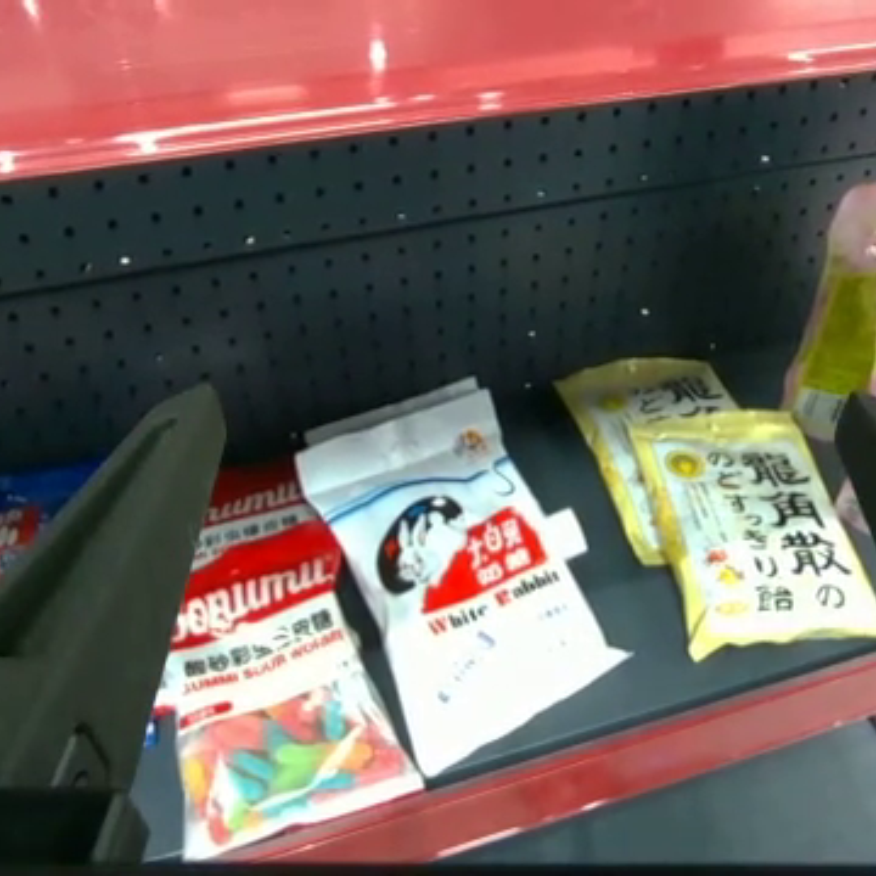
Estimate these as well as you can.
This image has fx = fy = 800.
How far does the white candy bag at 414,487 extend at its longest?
roughly 209 millimeters
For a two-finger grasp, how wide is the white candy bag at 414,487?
roughly 123 millimeters
